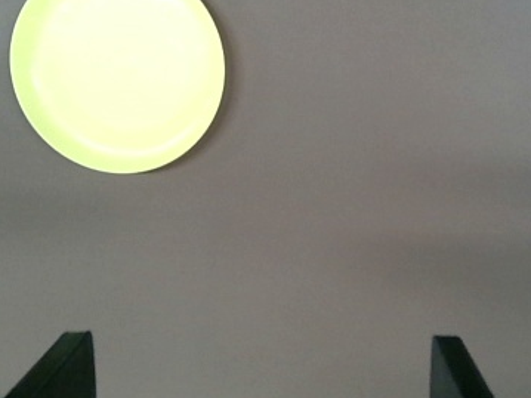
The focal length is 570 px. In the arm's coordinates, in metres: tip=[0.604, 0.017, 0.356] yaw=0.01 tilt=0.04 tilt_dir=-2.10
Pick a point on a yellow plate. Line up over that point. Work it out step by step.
Yellow plate: pixel (117, 54)
Where the gripper would land: (298, 149)
Offset right in the picture ≈ -0.157 m
Offset up in the picture ≈ 0.087 m
Picture right, in the arm's axes = (cos(yaw), sin(yaw)) = (cos(0.01), sin(0.01)) = (1.000, 0.010)
Picture up, in the arm's axes = (-sin(yaw), cos(yaw)) = (-0.010, 1.000)
Move = offset right · picture right + offset up · picture up = -0.157 · (1.000, 0.010) + 0.087 · (-0.010, 1.000) = (-0.158, 0.085) m
Target = tip + move = (0.604, 0.017) + (-0.158, 0.085) = (0.446, 0.102) m
Distance to move = √((-0.158)² + 0.085²) = 0.179 m
Lined up already (within 0.02 m)? 0.179 ≥ 0.02, so no
